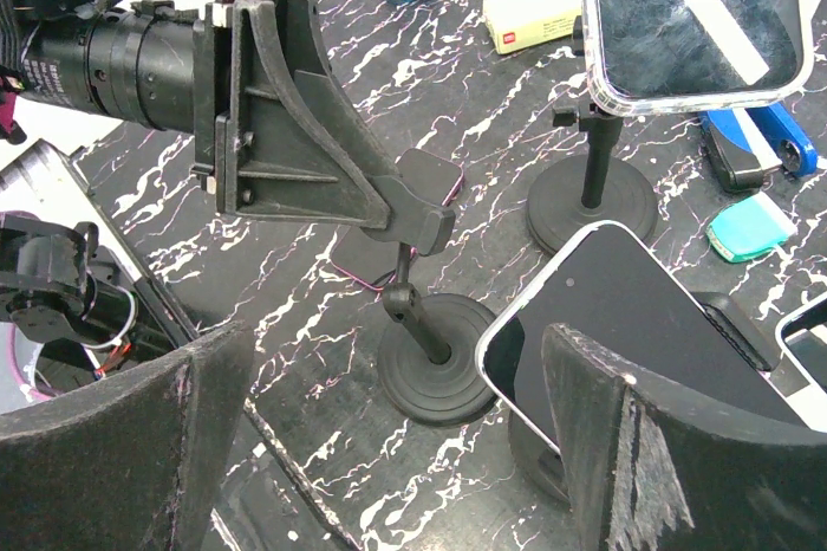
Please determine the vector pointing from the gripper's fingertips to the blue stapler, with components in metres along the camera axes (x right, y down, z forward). (0.289, -0.126, 0.276)
